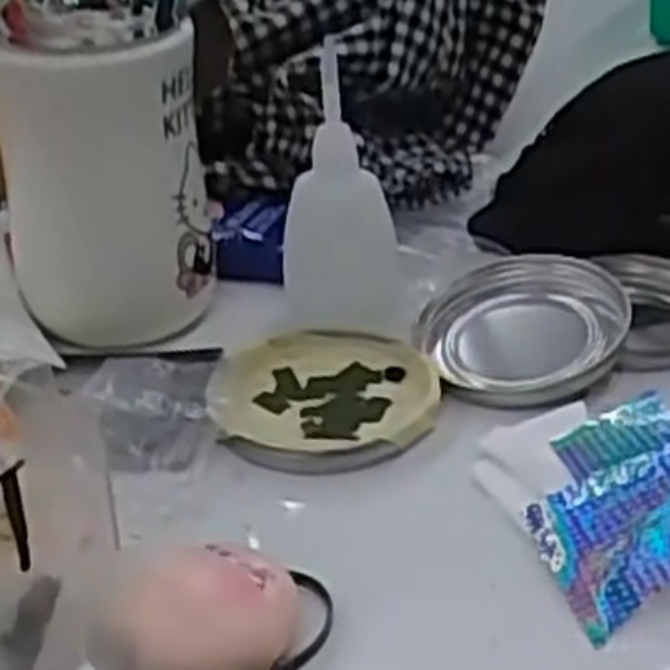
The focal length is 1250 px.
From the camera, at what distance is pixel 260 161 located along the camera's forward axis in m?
0.566

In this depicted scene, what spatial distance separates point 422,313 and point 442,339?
0.52 inches

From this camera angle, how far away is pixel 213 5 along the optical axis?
2.021ft

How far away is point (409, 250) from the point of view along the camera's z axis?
0.513 metres

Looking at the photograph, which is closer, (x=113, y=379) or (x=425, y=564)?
(x=425, y=564)

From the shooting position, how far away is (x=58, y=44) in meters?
0.430

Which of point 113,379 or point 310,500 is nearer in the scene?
point 310,500

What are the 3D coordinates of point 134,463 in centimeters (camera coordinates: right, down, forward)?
(-6.6, 4.3, 41.3)

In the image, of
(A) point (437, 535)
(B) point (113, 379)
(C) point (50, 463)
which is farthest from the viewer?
(B) point (113, 379)

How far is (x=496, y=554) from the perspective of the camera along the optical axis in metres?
0.370

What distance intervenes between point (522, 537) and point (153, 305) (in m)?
0.190

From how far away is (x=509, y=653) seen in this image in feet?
1.096

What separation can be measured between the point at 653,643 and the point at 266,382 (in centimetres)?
18.6

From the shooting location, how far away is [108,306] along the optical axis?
1.630ft

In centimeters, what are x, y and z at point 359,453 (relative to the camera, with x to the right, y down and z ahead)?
(0.8, 4.0, 41.4)

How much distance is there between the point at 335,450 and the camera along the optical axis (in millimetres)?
418

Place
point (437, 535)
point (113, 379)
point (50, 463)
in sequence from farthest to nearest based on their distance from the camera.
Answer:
1. point (113, 379)
2. point (437, 535)
3. point (50, 463)

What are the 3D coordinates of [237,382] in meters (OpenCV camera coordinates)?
(-0.035, 0.018, 0.453)

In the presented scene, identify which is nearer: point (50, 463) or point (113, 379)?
point (50, 463)

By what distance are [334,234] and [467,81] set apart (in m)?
0.192

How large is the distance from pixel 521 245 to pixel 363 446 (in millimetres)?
132

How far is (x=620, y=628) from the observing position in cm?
33.3

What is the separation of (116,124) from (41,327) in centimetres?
9.3
